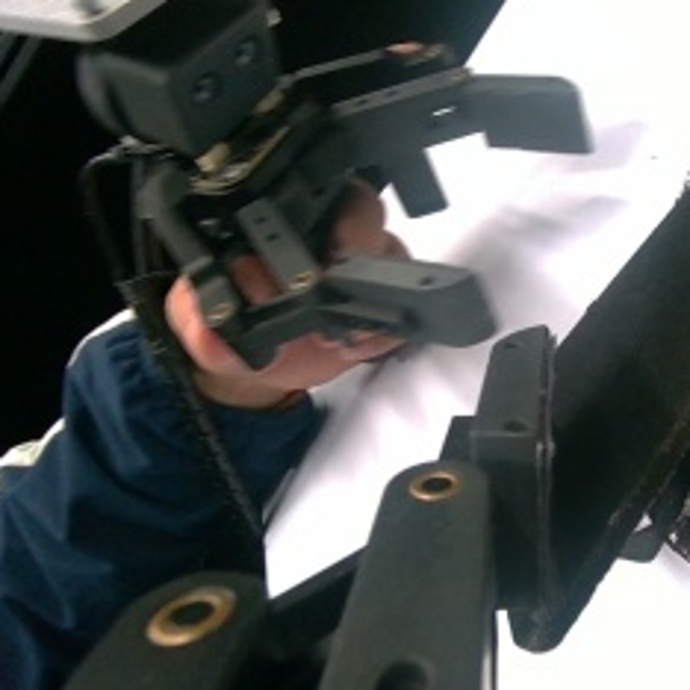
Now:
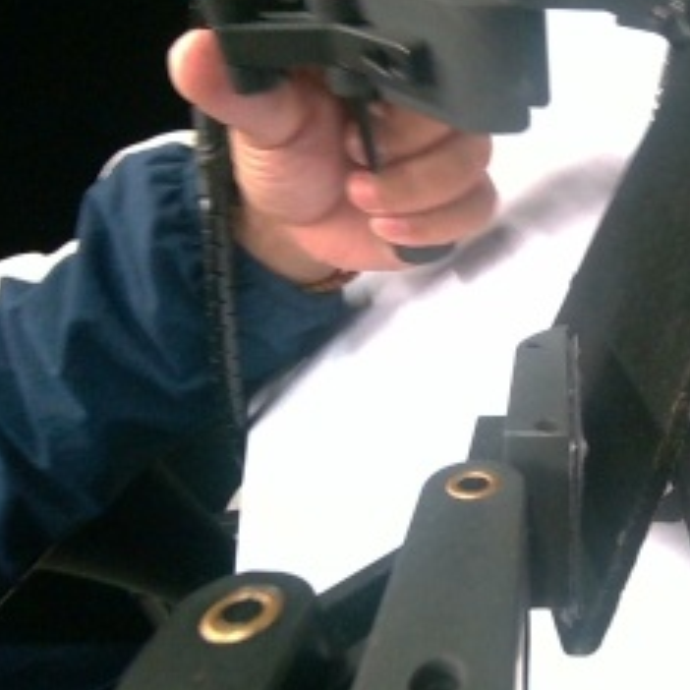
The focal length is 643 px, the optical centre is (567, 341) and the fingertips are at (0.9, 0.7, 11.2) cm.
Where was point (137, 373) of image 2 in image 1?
[140, 523]
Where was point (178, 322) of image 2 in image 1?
[168, 472]
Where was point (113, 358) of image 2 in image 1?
[116, 516]
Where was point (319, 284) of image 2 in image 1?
[285, 398]
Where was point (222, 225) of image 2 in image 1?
[183, 374]
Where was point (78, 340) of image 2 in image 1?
[79, 508]
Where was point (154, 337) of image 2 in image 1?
[149, 489]
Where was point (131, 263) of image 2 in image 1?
[112, 433]
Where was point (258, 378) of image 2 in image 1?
[259, 492]
